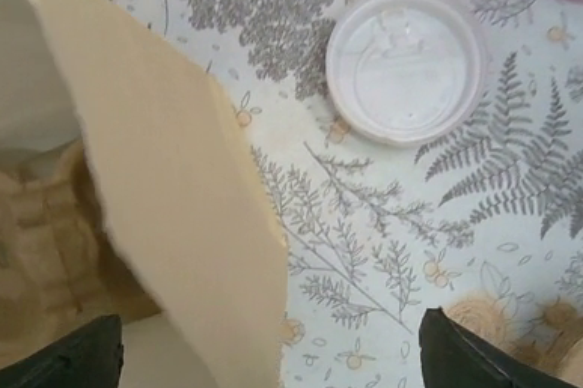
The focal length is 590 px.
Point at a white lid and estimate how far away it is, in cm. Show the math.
Pixel: (407, 50)
Endpoints: (327, 66), (485, 66)
Span in the image = 485 - 327 = 158 px
True span ≈ 9.1 cm
Depth = focal length × true span / span in the image = 590 × 9.1 / 158 = 34.0 cm
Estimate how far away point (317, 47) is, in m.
0.362
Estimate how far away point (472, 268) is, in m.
0.372
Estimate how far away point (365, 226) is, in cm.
37.2
